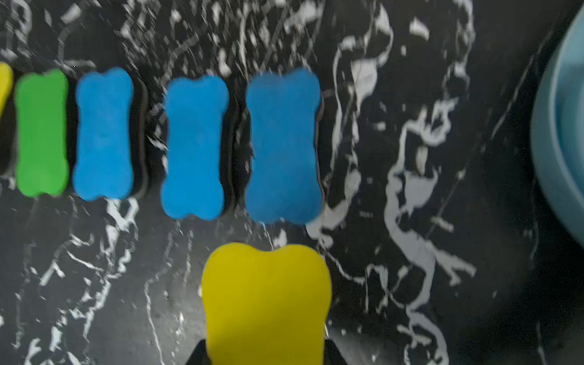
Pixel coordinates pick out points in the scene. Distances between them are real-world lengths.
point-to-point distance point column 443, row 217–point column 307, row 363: 4.1 inches.
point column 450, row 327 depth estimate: 5.8 inches.
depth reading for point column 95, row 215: 7.0 inches.
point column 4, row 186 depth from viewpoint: 7.6 inches.
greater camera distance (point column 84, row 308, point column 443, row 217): Point column 84, row 308.
